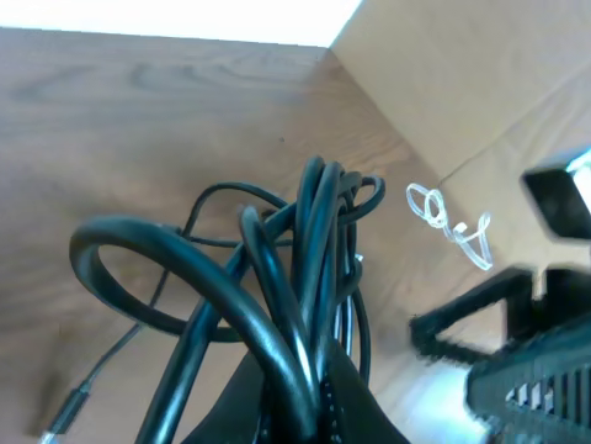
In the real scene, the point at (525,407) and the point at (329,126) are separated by six hundred forty-nine millimetres, point to point.
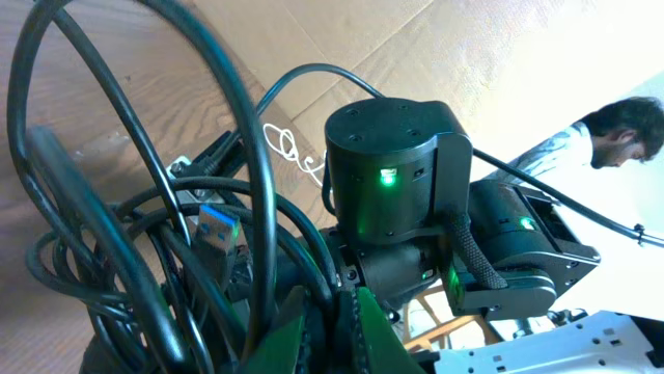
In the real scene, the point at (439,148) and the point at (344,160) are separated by forty-three millimetres, point to point.
